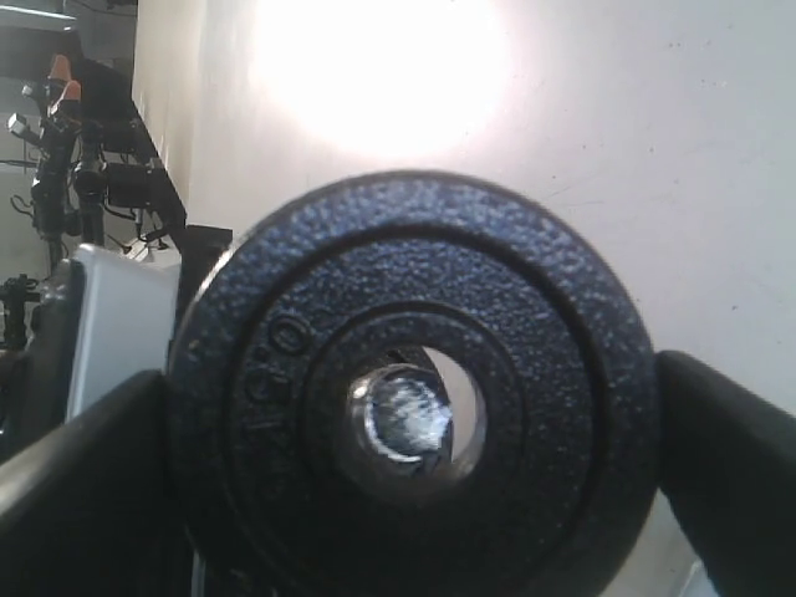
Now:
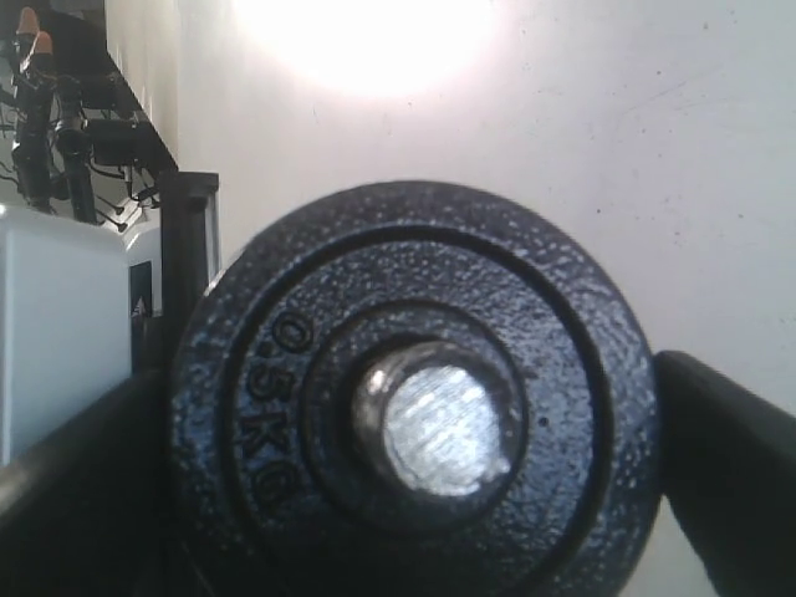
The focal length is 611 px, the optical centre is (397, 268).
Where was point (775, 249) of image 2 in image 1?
hidden
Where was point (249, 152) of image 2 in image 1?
[251, 206]
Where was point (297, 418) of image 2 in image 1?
moved
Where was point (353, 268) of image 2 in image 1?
moved
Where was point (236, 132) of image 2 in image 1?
[242, 187]
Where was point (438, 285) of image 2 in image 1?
moved
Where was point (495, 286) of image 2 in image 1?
moved
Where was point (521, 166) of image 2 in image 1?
hidden
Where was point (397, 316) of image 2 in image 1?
moved
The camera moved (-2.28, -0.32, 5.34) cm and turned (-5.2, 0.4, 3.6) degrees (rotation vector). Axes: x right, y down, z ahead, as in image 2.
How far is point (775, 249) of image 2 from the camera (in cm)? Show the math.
In image 1: hidden, so can't triangulate
Estimated depth ~ 16.2 cm
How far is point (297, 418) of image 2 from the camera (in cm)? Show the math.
In image 1: it moved, so can't triangulate
Estimated depth ~ 9.3 cm
